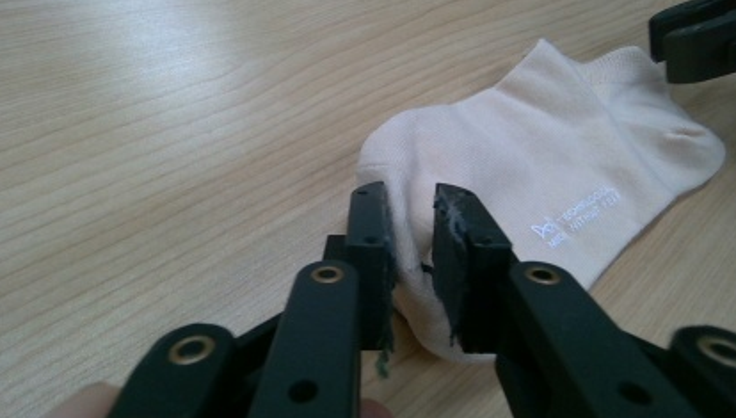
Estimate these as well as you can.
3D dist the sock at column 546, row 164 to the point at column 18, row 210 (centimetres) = 18.1
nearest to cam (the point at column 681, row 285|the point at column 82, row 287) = point at column 82, row 287
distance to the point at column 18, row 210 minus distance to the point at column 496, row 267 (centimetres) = 4.4
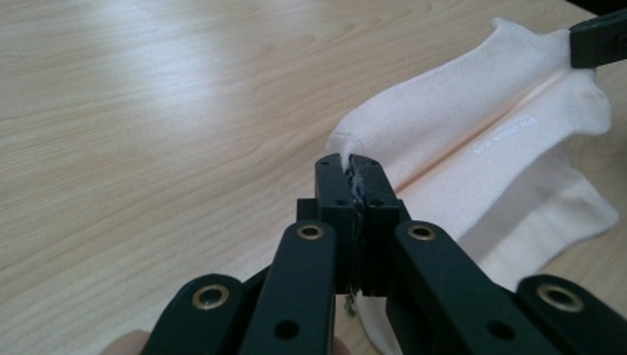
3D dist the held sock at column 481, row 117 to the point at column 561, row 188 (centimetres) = 11.1
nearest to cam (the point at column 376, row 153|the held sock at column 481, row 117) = point at column 376, row 153
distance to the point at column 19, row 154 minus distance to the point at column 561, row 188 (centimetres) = -3.3
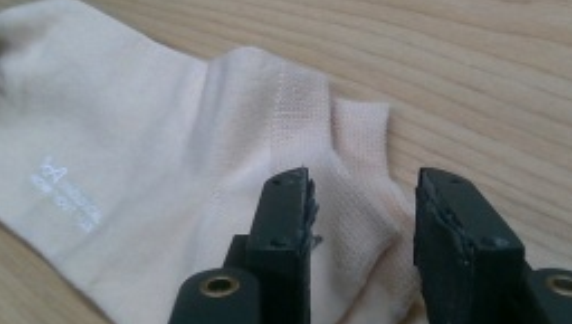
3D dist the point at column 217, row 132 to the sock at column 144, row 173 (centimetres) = 3.5
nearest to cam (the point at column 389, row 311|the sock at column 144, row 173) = point at column 389, row 311
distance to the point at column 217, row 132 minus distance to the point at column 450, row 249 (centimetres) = 6.0
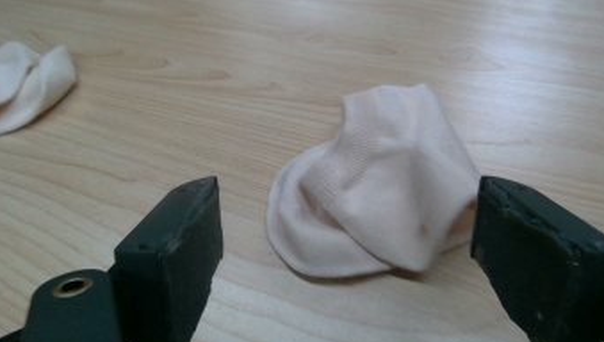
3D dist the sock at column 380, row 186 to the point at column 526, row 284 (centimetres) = 9.0
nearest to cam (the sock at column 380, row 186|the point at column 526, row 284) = point at column 526, row 284
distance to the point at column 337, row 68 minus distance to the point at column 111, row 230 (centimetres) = 6.7
